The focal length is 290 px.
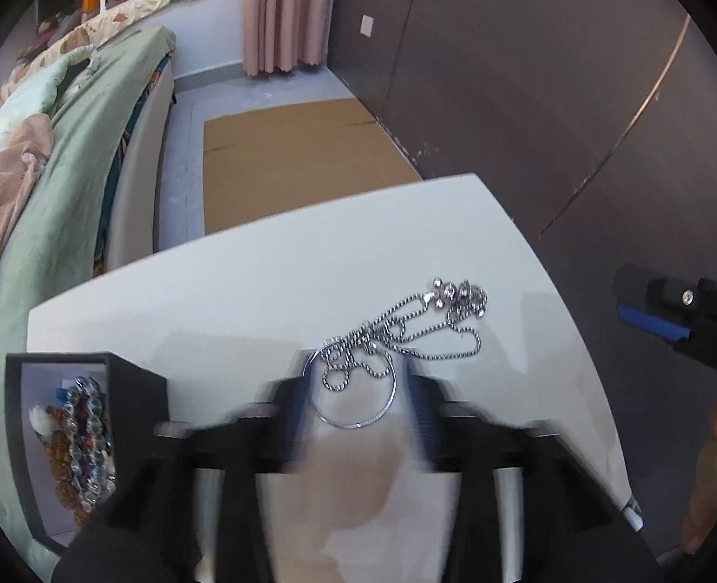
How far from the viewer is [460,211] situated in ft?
0.722

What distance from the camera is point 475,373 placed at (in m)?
0.165

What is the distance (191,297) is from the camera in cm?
16.0

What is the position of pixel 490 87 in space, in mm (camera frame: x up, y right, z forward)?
(484, 315, 497)

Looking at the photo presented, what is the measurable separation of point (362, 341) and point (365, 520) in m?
0.107

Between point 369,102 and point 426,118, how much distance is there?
1.318ft

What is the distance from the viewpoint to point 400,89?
80.2 cm

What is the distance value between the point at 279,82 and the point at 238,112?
1.143 feet

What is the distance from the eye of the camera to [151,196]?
1.871 ft

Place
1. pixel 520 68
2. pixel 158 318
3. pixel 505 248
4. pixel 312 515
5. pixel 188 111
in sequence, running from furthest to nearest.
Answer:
pixel 188 111
pixel 520 68
pixel 505 248
pixel 158 318
pixel 312 515

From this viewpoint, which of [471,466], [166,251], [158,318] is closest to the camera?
[471,466]

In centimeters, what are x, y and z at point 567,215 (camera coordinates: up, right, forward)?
(15.3, 43.1, 45.7)

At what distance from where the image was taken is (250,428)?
7.1 centimetres

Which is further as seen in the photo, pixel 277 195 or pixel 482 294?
pixel 277 195

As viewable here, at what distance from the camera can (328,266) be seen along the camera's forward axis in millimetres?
184

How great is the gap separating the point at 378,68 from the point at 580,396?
3.863ft

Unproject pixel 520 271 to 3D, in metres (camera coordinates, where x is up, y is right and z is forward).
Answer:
(0.016, 0.130, 0.202)

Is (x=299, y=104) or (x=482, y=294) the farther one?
(x=299, y=104)

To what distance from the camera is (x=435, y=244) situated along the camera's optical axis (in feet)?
0.665

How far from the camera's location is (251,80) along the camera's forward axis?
1115 mm

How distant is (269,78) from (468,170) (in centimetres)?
119.0

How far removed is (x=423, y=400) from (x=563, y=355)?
16.1 centimetres

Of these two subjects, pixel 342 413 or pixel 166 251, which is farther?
pixel 166 251
